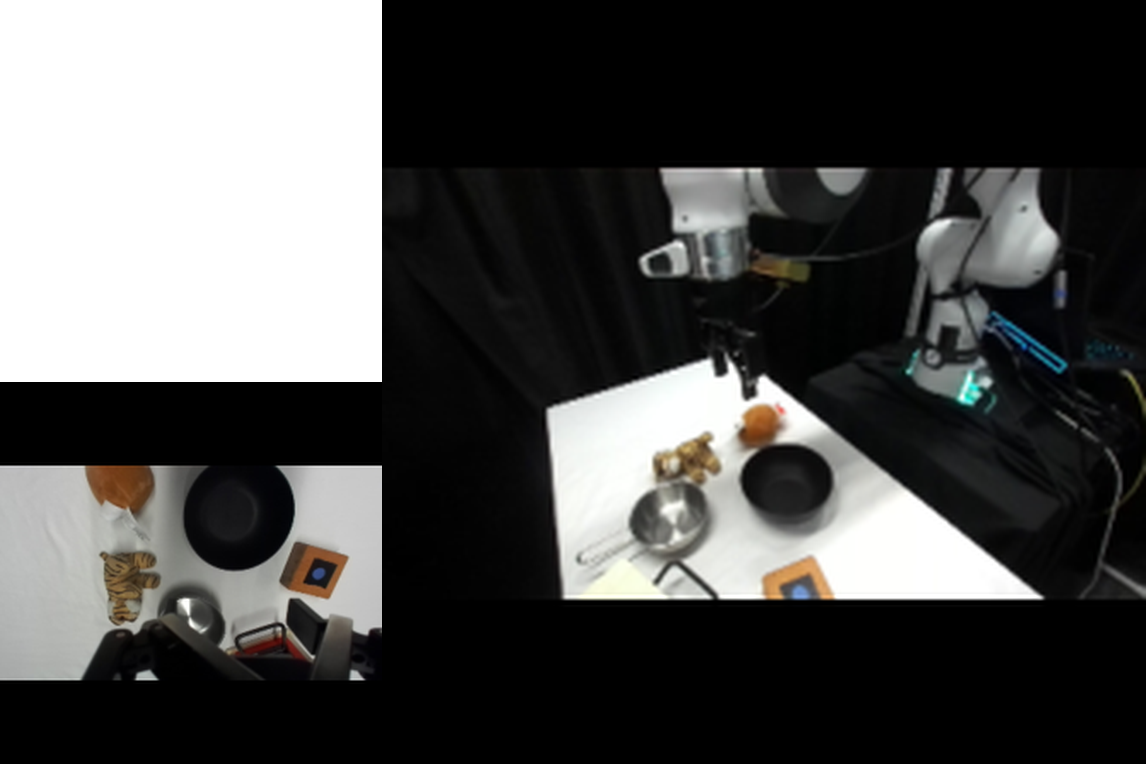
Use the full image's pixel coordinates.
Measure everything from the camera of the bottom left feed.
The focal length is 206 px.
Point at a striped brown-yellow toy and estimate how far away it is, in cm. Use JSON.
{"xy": [128, 583], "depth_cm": 35.0}
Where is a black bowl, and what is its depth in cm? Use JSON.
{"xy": [239, 515], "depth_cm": 37.9}
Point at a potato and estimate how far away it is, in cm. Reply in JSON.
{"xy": [120, 485], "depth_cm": 28.6}
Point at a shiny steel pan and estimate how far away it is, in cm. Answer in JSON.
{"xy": [191, 616], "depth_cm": 43.5}
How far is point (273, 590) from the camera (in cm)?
43.4
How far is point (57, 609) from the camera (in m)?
0.418
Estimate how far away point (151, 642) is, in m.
0.104
